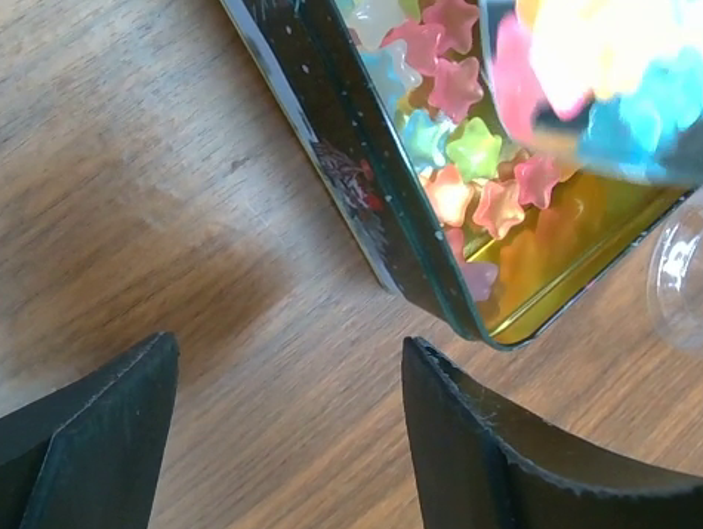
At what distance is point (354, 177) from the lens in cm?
15.2

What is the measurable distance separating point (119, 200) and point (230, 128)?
0.038m

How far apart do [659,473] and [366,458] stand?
6.25 inches

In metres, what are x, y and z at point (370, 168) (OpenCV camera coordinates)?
(0.005, -0.023, 0.141)

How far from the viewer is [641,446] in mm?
300

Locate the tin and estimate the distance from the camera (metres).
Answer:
(333,151), 0.152 metres

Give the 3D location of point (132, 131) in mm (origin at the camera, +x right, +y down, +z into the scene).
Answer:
(-60, -36, 153)

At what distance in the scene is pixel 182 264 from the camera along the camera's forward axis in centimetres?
16.9

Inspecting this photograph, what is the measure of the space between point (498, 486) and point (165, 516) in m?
0.149

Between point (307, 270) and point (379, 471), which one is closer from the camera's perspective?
point (307, 270)

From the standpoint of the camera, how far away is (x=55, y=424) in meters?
0.084

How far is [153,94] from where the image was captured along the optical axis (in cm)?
15.3

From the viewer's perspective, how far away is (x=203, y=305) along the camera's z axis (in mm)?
175

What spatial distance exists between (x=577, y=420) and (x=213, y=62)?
0.222 meters

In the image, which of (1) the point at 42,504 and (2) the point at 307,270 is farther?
(2) the point at 307,270

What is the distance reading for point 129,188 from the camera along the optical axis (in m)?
0.156

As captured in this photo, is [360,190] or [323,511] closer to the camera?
[360,190]

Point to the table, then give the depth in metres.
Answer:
(59, 113), 0.144 metres

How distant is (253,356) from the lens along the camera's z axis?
187 mm
